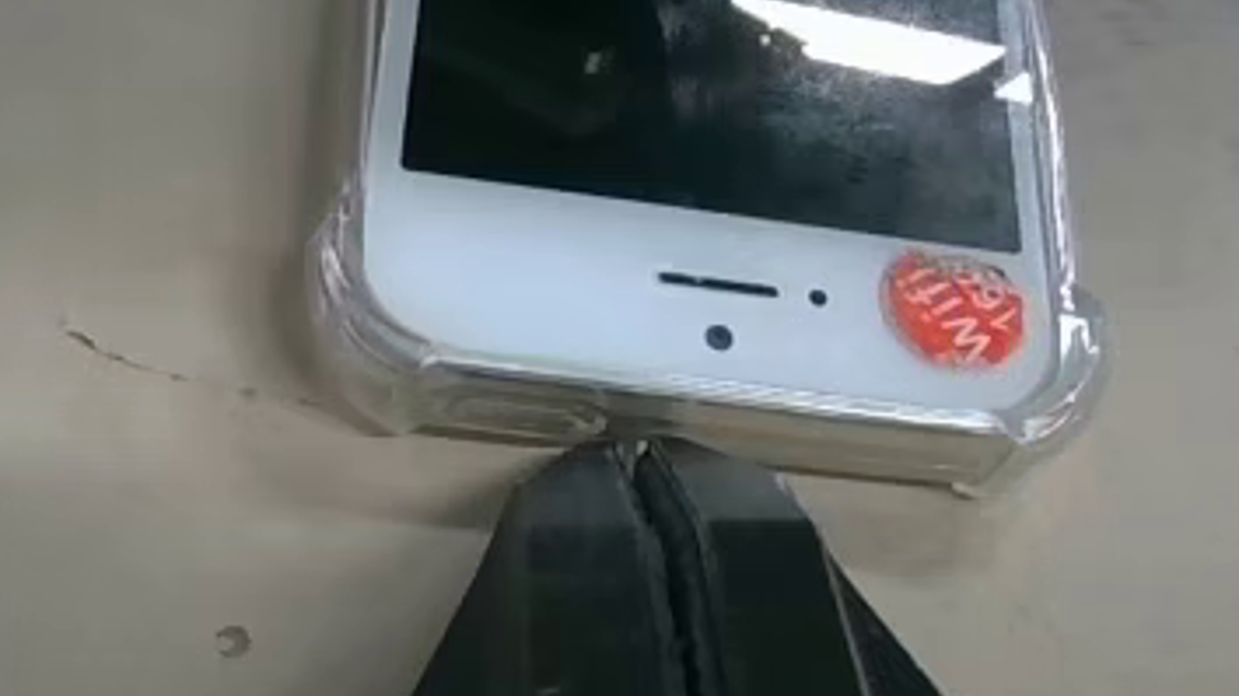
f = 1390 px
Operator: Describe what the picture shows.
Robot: A white smartphone in a clear case with a round red sticker lies on a beige surface, with black gripper fingers at its edge.
Operator: Can you tell how far the small red sticker @ (960, 309) is from the camera (centimeters)?
Robot: 10.7cm
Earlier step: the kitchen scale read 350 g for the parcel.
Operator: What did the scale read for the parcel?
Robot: 350 g
Operator: How wide do my fingers need to spread to hold the small red sticker @ (960, 309) (centimeters)?
Robot: 1.2cm
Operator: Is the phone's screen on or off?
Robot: It looks off
